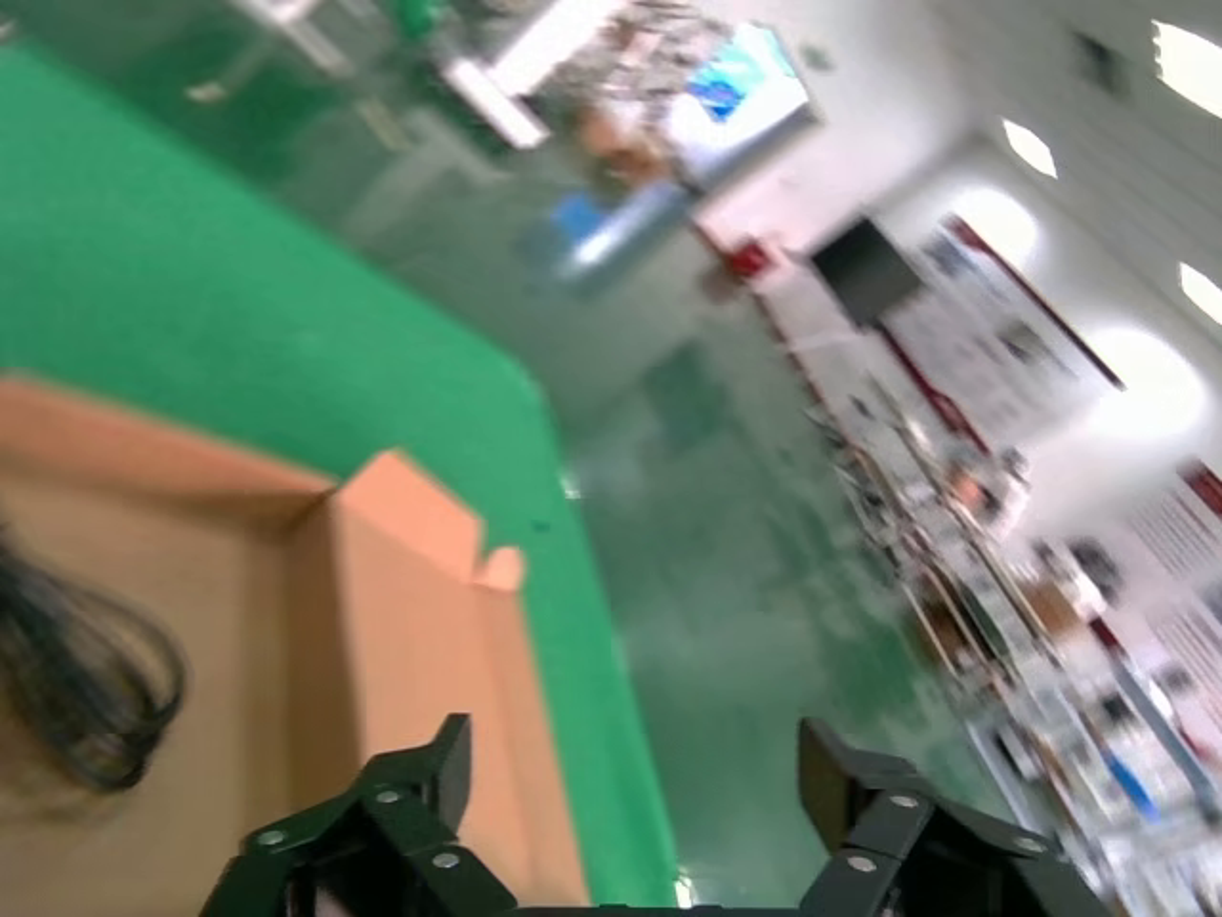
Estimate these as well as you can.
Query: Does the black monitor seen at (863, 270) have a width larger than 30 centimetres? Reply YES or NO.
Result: YES
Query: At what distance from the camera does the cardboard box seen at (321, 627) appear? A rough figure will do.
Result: 41 centimetres
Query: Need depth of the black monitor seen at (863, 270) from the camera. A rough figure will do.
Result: 654 centimetres
